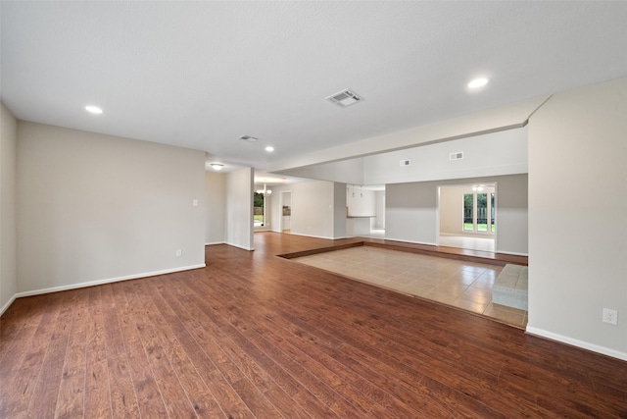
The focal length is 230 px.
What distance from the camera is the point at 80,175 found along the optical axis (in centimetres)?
362

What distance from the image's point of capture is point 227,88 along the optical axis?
7.59 ft

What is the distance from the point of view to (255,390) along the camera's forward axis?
1624 millimetres

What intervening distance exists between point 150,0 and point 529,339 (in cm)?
411

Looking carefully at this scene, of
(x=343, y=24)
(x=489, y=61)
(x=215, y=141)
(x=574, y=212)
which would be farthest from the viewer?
(x=215, y=141)

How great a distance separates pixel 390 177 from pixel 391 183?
21 centimetres

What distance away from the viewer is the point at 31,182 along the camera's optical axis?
3.26 meters

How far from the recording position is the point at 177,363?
1.89 m

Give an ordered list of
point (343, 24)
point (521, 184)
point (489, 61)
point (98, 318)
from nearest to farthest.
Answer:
point (343, 24), point (489, 61), point (98, 318), point (521, 184)

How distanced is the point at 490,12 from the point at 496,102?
1.53 m

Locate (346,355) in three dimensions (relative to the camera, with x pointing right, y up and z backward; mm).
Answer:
(289, -1286, -2008)

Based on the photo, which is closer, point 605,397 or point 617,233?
point 605,397

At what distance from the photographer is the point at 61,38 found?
63.3 inches

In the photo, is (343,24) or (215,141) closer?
(343,24)

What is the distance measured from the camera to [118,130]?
3.63 metres

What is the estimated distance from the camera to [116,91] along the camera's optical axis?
2375 millimetres

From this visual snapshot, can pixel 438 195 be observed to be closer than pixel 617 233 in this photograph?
No

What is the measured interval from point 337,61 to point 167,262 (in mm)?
4561

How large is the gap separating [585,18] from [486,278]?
4.30 m

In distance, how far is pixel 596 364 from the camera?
1.92 metres

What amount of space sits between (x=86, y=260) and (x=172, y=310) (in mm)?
2101

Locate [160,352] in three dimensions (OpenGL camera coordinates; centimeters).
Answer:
(-137, -128, -203)

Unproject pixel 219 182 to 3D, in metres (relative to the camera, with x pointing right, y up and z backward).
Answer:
(-3.21, 0.94, -7.82)
